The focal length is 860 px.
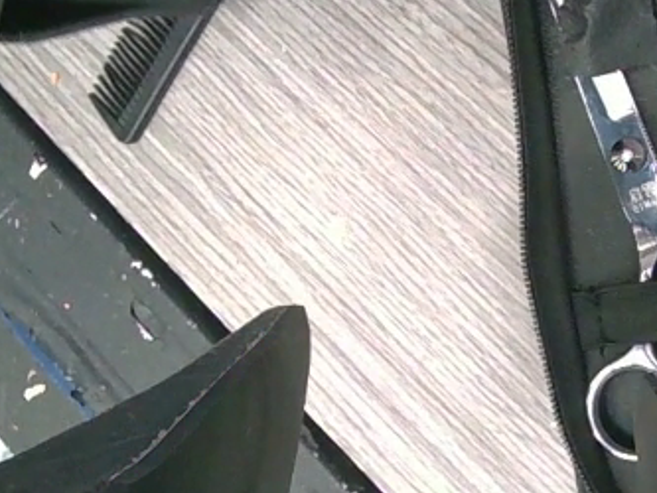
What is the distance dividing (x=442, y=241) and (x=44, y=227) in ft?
0.508

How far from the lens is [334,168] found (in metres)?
0.256

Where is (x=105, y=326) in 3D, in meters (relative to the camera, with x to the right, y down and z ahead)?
(-0.076, 0.028, 0.313)

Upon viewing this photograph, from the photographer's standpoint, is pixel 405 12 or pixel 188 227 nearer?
pixel 405 12

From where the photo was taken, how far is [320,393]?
269 millimetres

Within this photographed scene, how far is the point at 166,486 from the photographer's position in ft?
0.308

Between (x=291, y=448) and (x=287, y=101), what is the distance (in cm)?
13.8

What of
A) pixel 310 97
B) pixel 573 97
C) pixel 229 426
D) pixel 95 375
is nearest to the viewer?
pixel 229 426

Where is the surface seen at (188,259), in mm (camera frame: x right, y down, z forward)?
(-44, 5, 290)

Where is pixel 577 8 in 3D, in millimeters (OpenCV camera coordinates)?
(59, -56, 198)

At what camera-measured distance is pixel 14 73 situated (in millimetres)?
321

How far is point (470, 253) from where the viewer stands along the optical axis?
23.5 centimetres

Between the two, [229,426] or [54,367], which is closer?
[229,426]

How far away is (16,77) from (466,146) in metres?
0.171

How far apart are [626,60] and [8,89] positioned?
22.1 cm

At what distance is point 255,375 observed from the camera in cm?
13.4

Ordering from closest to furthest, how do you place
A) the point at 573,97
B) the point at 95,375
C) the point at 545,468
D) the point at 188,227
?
the point at 573,97, the point at 545,468, the point at 188,227, the point at 95,375

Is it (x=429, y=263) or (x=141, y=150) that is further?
(x=141, y=150)

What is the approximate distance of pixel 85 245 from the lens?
0.313 meters

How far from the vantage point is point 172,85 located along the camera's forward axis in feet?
0.933

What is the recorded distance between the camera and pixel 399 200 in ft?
0.806

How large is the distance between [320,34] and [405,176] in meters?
0.048

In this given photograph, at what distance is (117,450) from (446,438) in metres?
0.163
